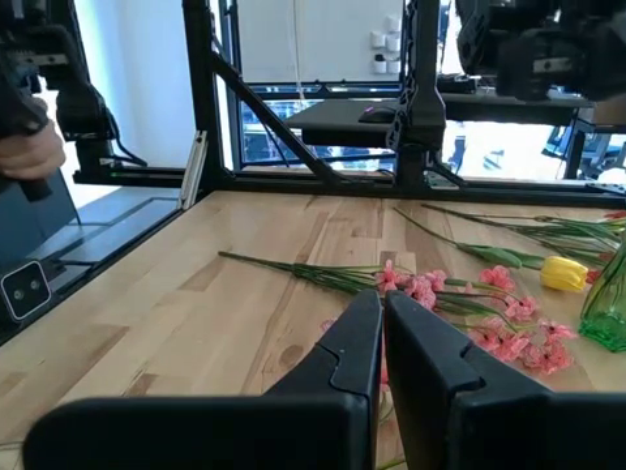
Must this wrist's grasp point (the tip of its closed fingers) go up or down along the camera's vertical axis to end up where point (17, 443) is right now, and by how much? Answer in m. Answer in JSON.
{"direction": "down", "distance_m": 0.116}

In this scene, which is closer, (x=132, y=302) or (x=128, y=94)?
(x=132, y=302)

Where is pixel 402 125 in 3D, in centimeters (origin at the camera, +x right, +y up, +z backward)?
(14.6, 17.7, -68.2)

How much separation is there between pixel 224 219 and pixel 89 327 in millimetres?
285

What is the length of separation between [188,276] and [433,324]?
0.445 metres

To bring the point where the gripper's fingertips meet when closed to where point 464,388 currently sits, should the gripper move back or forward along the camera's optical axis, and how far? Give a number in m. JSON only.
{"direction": "back", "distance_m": 0.050}

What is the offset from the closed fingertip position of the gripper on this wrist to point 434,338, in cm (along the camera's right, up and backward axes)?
(0.3, 0.0, 3.3)

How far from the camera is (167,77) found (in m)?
3.454

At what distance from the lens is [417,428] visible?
0.074 meters

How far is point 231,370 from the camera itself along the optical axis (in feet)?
1.129

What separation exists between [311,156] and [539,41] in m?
0.485

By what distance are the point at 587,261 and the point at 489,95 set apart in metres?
0.641

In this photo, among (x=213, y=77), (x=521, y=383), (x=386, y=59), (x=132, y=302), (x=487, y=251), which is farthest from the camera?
(x=386, y=59)

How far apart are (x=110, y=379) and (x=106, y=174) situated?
0.608m

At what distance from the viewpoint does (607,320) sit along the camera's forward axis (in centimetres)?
35.6

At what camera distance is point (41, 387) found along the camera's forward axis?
1.096ft

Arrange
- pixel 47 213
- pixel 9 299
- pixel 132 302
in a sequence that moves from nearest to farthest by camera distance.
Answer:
1. pixel 9 299
2. pixel 132 302
3. pixel 47 213

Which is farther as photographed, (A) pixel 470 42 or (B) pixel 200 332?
(A) pixel 470 42

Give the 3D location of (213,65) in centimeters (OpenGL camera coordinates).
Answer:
(-16.3, 28.0, -71.7)

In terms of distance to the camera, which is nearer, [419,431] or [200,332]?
[419,431]

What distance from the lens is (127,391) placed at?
327 millimetres

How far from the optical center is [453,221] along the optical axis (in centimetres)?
64.1

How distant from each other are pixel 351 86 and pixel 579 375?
10.300 feet

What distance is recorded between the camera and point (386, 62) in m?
3.159

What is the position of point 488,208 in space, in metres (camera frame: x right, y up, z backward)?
(0.298, 0.045, -0.698)

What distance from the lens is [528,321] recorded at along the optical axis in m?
0.388

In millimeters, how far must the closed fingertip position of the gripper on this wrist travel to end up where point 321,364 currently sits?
44
